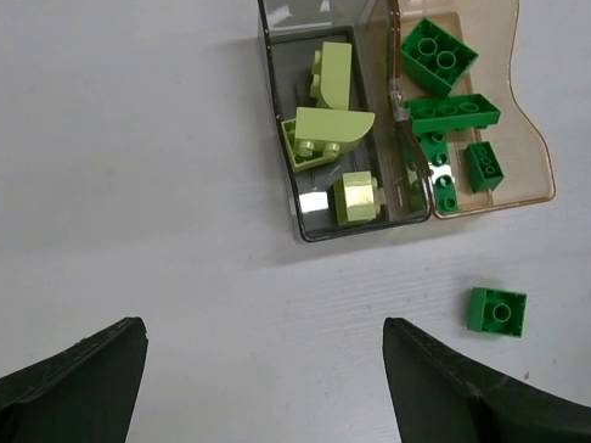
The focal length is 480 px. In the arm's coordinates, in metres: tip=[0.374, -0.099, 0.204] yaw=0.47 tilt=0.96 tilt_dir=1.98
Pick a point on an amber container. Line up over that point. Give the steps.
Amber container: pixel (495, 76)
Going straight down, the gripper lands at: (251, 316)
Offset right in the picture ≈ 0.184 m
Offset up in the picture ≈ 0.177 m
Picture right, in the arm's axes = (cos(yaw), sin(yaw)) = (cos(0.47), sin(0.47)) = (0.892, 0.453)
Picture up, in the arm's axes = (-sin(yaw), cos(yaw)) = (-0.453, 0.892)
Move = offset right * picture right + offset up * picture up = 0.184 * (0.892, 0.453) + 0.177 * (-0.453, 0.892) = (0.084, 0.241) m
New position = tip + move = (0.374, -0.099) + (0.084, 0.241) = (0.458, 0.142) m
Length of the move = sqrt(0.084^2 + 0.241^2) = 0.255 m
Lined up before the move (within 0.02 m)? 0.255 >= 0.02, so no
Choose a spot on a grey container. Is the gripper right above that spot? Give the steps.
Grey container: pixel (307, 13)
Going straight down, the gripper lands at: (251, 316)
Offset right in the picture ≈ 0.038 m
Offset up in the picture ≈ 0.201 m
Picture right, in the arm's axes = (cos(yaw), sin(yaw)) = (cos(0.47), sin(0.47)) = (0.892, 0.453)
Picture up, in the arm's axes = (-sin(yaw), cos(yaw)) = (-0.453, 0.892)
Move = offset right * picture right + offset up * picture up = 0.038 * (0.892, 0.453) + 0.201 * (-0.453, 0.892) = (-0.057, 0.197) m
New position = tip + move = (0.374, -0.099) + (-0.057, 0.197) = (0.317, 0.098) m
Length of the move = sqrt((-0.057)^2 + 0.197^2) = 0.205 m
Lined up (within 0.02 m)? 0.205 >= 0.02, so no
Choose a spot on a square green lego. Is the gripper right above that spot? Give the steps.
Square green lego: pixel (496, 309)
Going straight down, the gripper lands at: (251, 316)
Offset right in the picture ≈ 0.176 m
Offset up in the picture ≈ 0.002 m
Picture right, in the arm's axes = (cos(yaw), sin(yaw)) = (cos(0.47), sin(0.47)) = (0.892, 0.453)
Picture up, in the arm's axes = (-sin(yaw), cos(yaw)) = (-0.453, 0.892)
Move = offset right * picture right + offset up * picture up = 0.176 * (0.892, 0.453) + 0.002 * (-0.453, 0.892) = (0.156, 0.082) m
New position = tip + move = (0.374, -0.099) + (0.156, 0.082) = (0.530, -0.017) m
Length of the move = sqrt(0.156^2 + 0.082^2) = 0.176 m
Lined up (within 0.02 m)? 0.176 >= 0.02, so no
